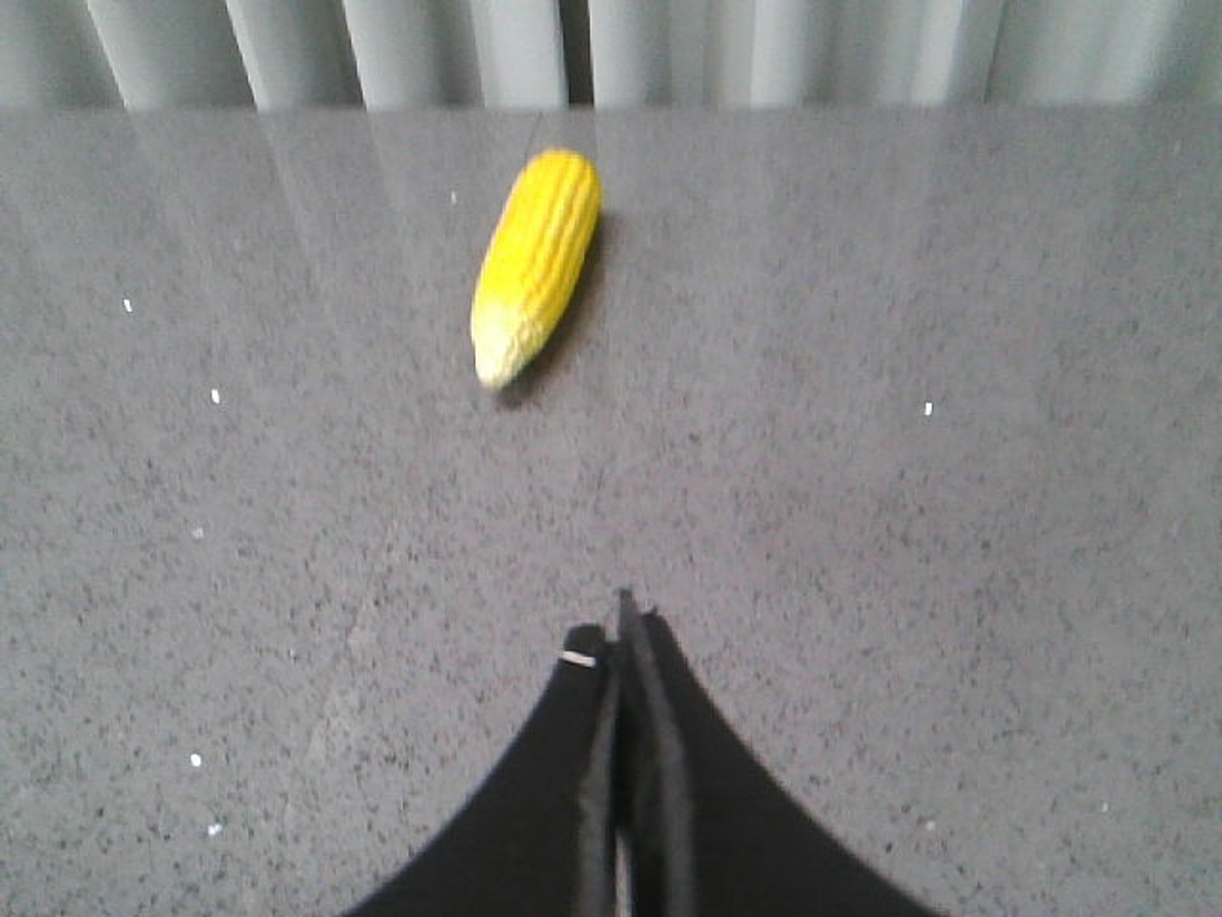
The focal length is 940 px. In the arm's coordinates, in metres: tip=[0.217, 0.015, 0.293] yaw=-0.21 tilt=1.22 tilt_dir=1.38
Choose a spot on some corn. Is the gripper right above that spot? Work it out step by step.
Corn: at (541, 239)
Where the gripper would land: below the image
Error right in the image ≈ -0.046 m
Error up in the image ≈ 0.350 m
Image right, in the arm's axes = (cos(yaw), sin(yaw)) = (cos(-0.21), sin(-0.21)) = (0.978, -0.208)
Image up, in the arm's axes = (-sin(yaw), cos(yaw)) = (0.208, 0.978)
Move = error right × image right + error up × image up = -0.046 × (0.978, -0.208) + 0.350 × (0.208, 0.978) = (0.028, 0.352) m
Goal = tip + move = (0.217, 0.015) + (0.028, 0.352) = (0.245, 0.367) m
Length of the move = √(0.028² + 0.352²) = 0.353 m
Lined up (within 0.02 m)? 0.353 ≥ 0.02, so no
